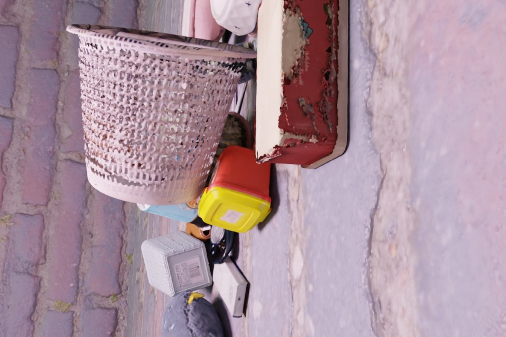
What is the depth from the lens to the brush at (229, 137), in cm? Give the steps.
Edge pixels: (231, 111), (206, 186)
True size across the view: about 10.9 cm
Size in the image = sqrt((231 - 206)^2 + (186 - 111)^2) = 79 px
Focal length: about 550 px
Depth = focal length * true size / size in the image = 550 * 10.9 / 79 = 75.9 cm
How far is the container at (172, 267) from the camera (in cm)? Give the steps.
Edge pixels: (146, 271), (207, 255)
True size across the view: about 10.9 cm
Size in the image = sqrt((207 - 146)^2 + (271 - 255)^2) = 63 px
Depth = focal length * true size / size in the image = 550 * 10.9 / 63 = 95.2 cm
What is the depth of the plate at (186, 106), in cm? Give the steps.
Edge pixels: (190, 59), (191, 166)
True size across the view: about 19.6 cm
Size in the image = sqrt((191 - 190)^2 + (166 - 59)^2) = 107 px
Depth = focal length * true size / size in the image = 550 * 19.6 / 107 = 100.7 cm
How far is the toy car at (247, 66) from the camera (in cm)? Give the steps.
Edge pixels: (243, 42), (250, 80)
True size across the view: about 5.6 cm
Size in the image = sqrt((250 - 243)^2 + (80 - 42)^2) = 39 px
Depth = focal length * true size / size in the image = 550 * 5.6 / 39 = 79.0 cm
